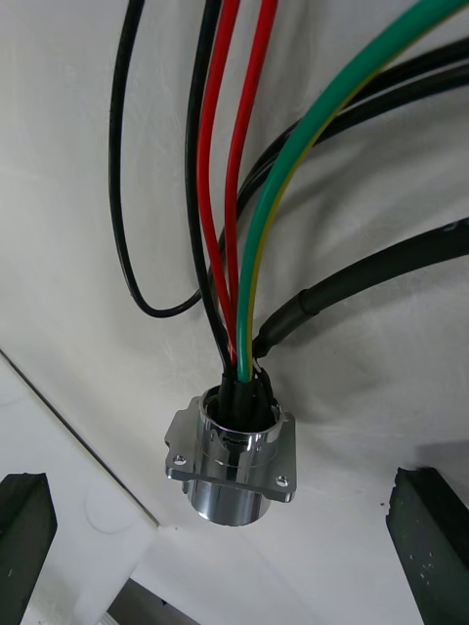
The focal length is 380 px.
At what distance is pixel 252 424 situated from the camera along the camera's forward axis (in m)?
0.11

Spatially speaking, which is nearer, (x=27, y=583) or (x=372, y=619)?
(x=27, y=583)

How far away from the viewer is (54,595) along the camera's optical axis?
27.2 cm

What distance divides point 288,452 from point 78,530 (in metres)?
0.26

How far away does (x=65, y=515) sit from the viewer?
29.8 cm

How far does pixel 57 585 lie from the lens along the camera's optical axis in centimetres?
27.6

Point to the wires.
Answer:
(239, 196)

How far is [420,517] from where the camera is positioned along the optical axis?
91 millimetres

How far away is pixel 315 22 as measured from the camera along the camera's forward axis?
0.267ft

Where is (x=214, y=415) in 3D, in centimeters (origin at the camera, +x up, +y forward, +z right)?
(-3.1, 11.5, -0.5)

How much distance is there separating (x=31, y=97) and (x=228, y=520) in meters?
0.16

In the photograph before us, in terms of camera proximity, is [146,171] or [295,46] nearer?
[295,46]

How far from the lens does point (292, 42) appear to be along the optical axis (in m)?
0.09

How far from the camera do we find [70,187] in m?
0.16

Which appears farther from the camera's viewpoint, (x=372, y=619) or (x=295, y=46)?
(x=372, y=619)

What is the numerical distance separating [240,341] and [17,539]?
0.07 metres

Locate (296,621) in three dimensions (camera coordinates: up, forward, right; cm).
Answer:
(-19.9, 24.2, 4.2)

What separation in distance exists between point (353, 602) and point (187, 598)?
24.8 centimetres
